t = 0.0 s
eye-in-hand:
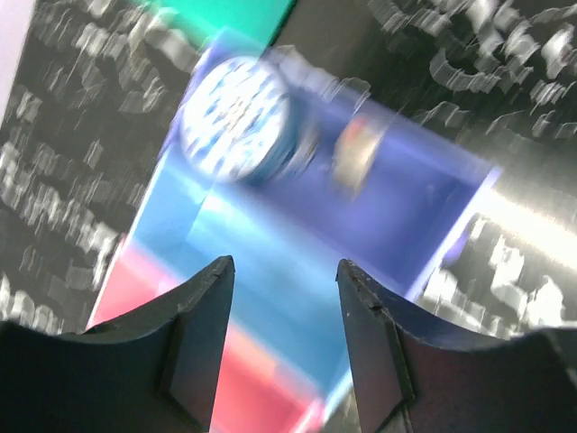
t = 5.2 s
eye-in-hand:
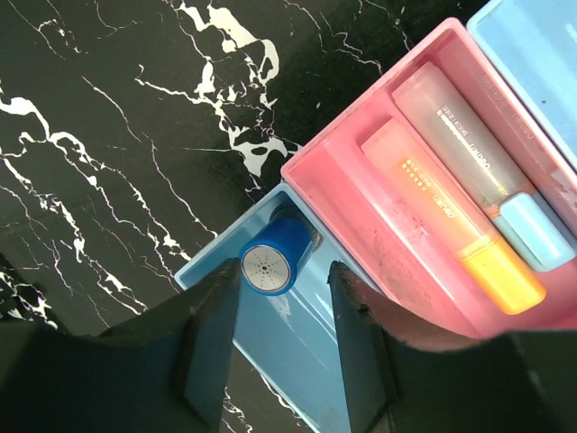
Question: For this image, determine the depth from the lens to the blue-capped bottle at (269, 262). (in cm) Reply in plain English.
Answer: In camera coordinates, the blue-capped bottle at (269, 262) has a depth of 15cm.

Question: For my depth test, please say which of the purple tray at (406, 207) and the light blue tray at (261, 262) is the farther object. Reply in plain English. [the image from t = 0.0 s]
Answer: From the camera's viewpoint, the farther of the purple tray at (406, 207) and the light blue tray at (261, 262) is the light blue tray.

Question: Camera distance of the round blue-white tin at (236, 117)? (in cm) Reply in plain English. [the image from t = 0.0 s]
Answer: The round blue-white tin at (236, 117) has a depth from the camera of 19cm.

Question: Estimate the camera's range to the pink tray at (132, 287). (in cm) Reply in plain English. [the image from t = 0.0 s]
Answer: The z-distance from the camera to the pink tray at (132, 287) is 28cm.

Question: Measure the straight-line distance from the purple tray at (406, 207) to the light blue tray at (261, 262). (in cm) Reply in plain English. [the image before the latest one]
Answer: The light blue tray at (261, 262) lies at a distance from the purple tray at (406, 207) of about 12cm.

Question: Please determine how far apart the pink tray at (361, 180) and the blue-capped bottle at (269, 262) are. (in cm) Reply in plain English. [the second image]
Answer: distance from the pink tray at (361, 180) to the blue-capped bottle at (269, 262) is roughly 8cm

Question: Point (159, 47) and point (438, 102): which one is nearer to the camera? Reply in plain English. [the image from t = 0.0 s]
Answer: Checking point (159, 47) against point (438, 102), the one with less depth is point (438, 102).

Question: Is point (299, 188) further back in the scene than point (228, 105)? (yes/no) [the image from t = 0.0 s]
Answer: Yes.

